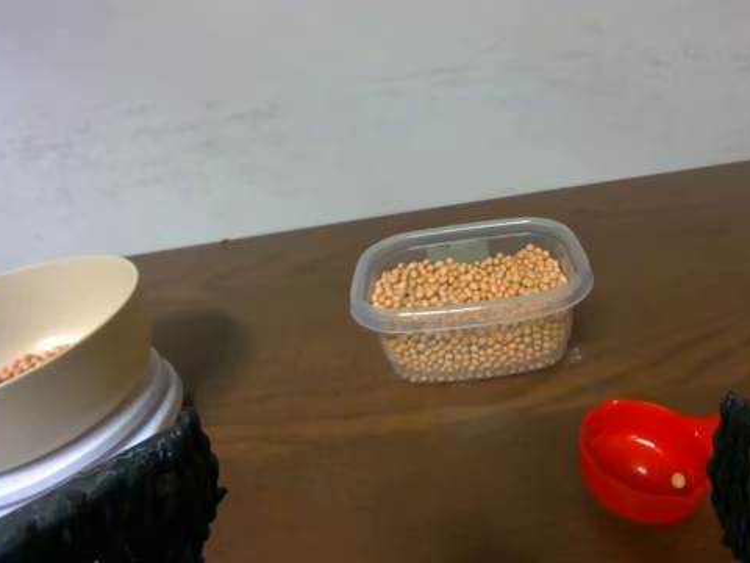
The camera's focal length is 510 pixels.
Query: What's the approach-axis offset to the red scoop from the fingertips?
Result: 142 millimetres.
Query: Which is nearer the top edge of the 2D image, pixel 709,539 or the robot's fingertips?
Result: The robot's fingertips.
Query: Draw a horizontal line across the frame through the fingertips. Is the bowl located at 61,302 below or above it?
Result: Above.
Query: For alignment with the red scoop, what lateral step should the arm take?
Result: Right 105 millimetres.
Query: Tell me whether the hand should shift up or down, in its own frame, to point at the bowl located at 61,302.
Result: Down.
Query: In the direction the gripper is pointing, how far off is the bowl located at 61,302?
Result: 256 millimetres.
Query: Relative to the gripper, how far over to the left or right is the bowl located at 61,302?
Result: Left 289 millimetres.
